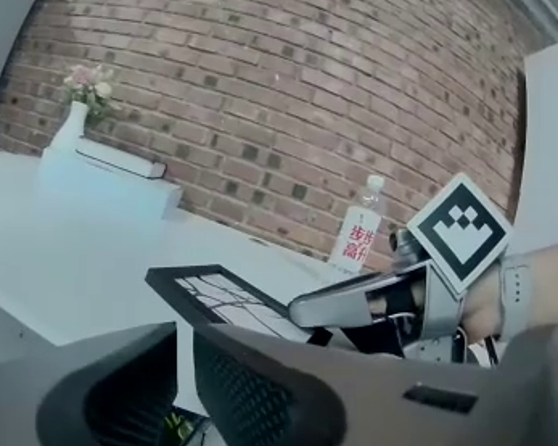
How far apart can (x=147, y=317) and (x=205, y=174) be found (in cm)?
58.1

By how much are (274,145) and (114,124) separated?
0.513 metres

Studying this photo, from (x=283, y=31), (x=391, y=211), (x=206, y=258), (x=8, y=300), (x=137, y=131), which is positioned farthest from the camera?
(x=391, y=211)

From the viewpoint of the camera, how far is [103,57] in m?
0.547

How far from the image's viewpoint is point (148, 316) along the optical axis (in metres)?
0.167

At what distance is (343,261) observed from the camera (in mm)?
473

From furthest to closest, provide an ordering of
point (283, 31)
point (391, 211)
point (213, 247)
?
point (391, 211) → point (283, 31) → point (213, 247)

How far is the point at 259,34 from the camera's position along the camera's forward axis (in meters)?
0.659

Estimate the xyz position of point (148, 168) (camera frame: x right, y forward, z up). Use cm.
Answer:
(-30.1, 50.2, 12.9)

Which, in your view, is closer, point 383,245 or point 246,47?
point 246,47

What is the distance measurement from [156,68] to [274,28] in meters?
0.409

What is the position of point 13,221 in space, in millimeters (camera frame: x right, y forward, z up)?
(-279, 159, -7)

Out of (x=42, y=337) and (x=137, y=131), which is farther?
(x=137, y=131)

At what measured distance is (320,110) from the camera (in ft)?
2.420

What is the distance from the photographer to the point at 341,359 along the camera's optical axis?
0.078m

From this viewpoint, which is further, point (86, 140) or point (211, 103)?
point (211, 103)

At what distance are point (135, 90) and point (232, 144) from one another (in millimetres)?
361

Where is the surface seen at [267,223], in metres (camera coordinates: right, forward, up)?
(-0.033, 0.753, 0.000)

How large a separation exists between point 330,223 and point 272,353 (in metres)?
0.734

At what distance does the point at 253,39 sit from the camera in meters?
0.657

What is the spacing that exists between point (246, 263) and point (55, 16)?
44.67 inches

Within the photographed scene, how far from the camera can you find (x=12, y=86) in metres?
0.455

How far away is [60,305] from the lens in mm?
119
